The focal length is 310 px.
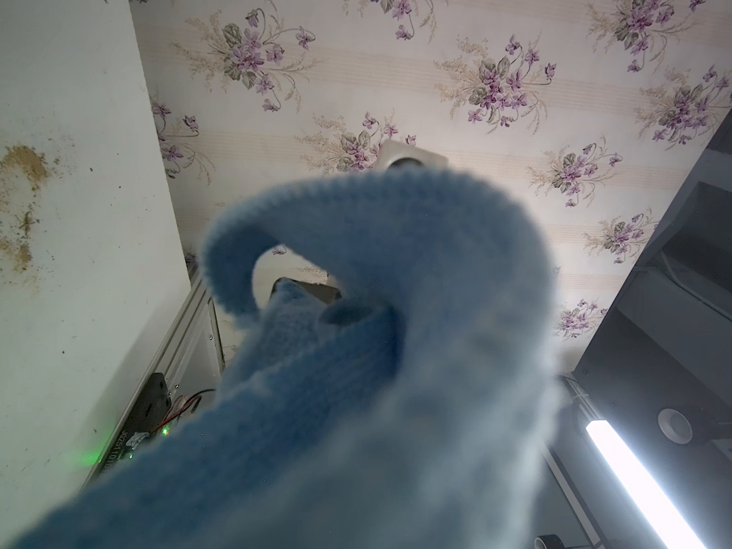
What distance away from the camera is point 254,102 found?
1.481 ft

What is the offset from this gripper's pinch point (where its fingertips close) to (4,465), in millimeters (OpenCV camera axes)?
(-242, 70, 109)

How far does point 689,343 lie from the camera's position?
1770 mm

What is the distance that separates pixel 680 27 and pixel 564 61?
0.603 ft

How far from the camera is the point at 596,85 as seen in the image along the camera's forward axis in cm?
50.5

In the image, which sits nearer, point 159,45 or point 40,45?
point 40,45

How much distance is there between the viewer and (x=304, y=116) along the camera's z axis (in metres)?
0.472

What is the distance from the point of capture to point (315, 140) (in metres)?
0.491

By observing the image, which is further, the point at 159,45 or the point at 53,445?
the point at 159,45

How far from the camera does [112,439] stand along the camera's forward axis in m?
0.318

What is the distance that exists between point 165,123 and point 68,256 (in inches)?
11.06

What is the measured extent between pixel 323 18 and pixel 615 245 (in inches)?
28.45

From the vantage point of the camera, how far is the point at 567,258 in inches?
27.16

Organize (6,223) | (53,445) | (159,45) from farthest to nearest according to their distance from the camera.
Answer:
(159,45)
(53,445)
(6,223)

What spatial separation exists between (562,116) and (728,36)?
0.269 metres

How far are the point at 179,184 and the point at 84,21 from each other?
256 millimetres

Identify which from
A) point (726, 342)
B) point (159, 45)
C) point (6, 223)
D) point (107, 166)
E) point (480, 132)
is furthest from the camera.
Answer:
point (726, 342)

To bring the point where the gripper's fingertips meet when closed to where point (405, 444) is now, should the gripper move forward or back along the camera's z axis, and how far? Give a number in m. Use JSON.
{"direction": "back", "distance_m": 0.021}

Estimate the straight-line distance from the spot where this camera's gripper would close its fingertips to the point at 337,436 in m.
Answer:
0.025

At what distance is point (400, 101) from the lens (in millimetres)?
478

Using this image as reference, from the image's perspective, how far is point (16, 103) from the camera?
20.2 cm

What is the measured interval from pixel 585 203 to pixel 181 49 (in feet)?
2.421

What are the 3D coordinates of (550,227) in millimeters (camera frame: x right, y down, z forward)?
(384, -92, 642)

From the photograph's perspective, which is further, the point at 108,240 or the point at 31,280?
the point at 108,240

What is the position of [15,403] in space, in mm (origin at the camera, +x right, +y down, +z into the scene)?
(-242, 83, 212)

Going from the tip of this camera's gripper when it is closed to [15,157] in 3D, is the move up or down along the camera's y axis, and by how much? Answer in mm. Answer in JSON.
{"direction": "up", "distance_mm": 123}

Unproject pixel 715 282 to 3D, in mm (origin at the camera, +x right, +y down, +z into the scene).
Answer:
(1957, 40, 1731)
